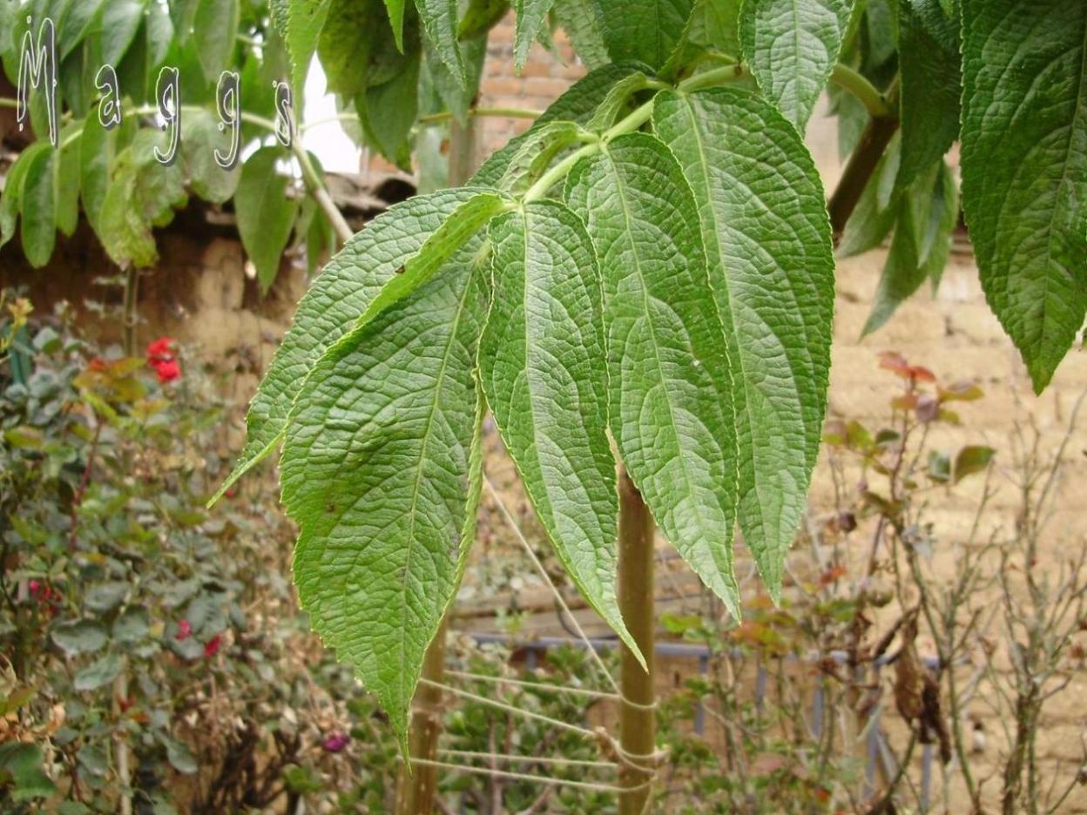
Input: Looking at the plant stem at (626, 128), how wide is it?
Output: 0.5 cm
Input: What does the green leaf at (753, 292) measure lengthwise?
Output: 16.5 cm
Input: how far away is the plant stem at (626, 128) from the camera in this shot
Output: 58.3 cm
